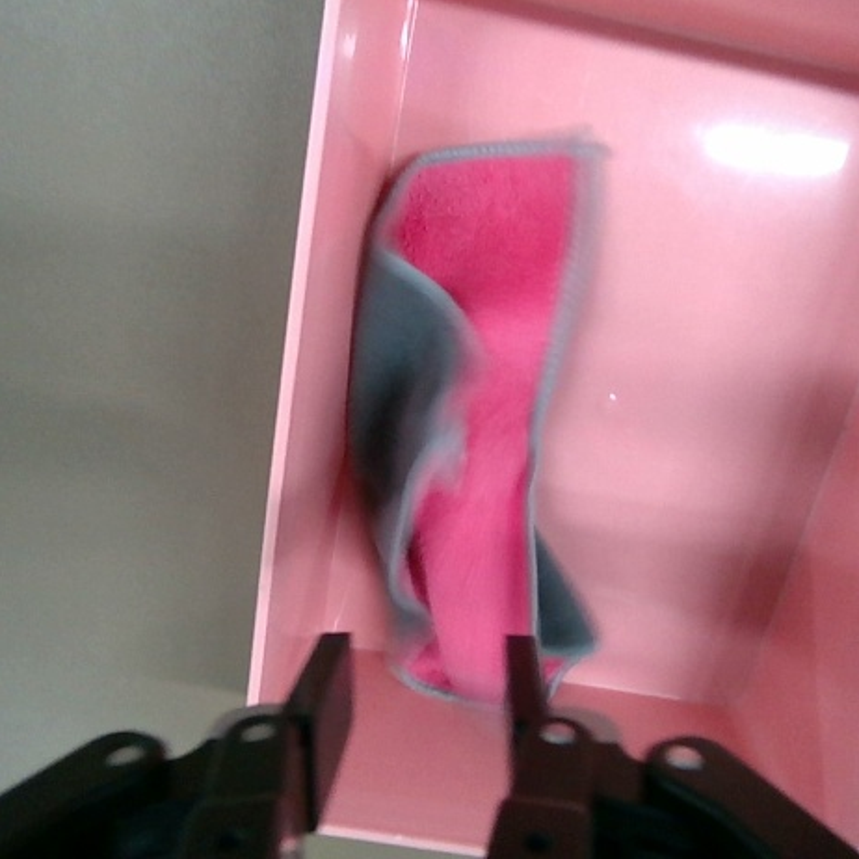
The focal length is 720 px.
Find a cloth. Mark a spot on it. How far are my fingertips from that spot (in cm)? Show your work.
Where the fingertips would meet: at (431, 677), depth ~ 16.4 cm
Cloth: at (475, 469), depth ~ 29.5 cm
Ahead = object depth - fingertip depth = 29.5 - 16.4 = 13.1 cm
Right of the fingertips ~ 0.9 cm
Down from the fingertips ~ -3.8 cm
Distance = sqrt(ahead**2 + right**2 + down**2) = sqrt(13.1**2 + 0.9**2 + (-3.8)**2) = 13.7 cm
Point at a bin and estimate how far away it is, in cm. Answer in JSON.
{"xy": [772, 432], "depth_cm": 32.9}
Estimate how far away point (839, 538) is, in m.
0.320
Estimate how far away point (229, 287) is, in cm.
30.9
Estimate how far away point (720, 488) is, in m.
0.337
